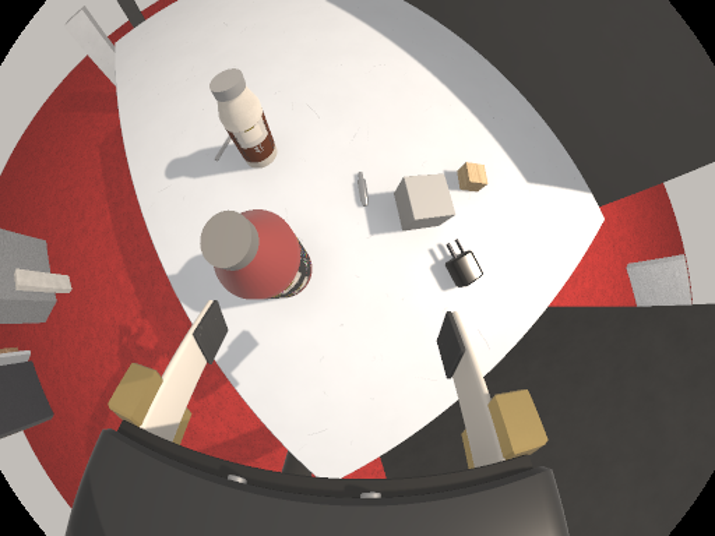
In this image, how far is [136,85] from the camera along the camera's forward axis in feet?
0.91

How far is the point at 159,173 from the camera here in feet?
0.88

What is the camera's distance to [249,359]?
256mm

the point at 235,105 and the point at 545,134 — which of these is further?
the point at 545,134

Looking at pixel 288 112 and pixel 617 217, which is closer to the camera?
pixel 288 112

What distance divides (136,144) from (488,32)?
74.9 cm

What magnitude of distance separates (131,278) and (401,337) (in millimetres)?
1421

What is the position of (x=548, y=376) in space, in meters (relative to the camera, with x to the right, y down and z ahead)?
(0.425, 0.242, 0.423)

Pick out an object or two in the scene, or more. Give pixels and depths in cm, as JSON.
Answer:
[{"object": "plug", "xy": [362, 190], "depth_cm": 27.7}, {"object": "cube", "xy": [472, 176], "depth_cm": 27.3}, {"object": "block", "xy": [423, 201], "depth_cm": 24.2}, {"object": "bottle", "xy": [270, 261], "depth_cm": 14.5}]

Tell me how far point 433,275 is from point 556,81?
52.0 centimetres

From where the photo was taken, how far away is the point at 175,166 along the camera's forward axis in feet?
0.89

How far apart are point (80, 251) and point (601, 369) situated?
2370mm

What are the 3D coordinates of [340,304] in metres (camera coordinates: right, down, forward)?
(-0.019, 0.040, 0.271)

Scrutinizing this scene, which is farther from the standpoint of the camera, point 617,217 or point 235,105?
point 617,217

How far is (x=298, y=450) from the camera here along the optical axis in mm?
248

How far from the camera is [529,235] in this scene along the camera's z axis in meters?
0.30

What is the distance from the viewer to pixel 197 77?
28.7 centimetres

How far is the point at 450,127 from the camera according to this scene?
0.31m
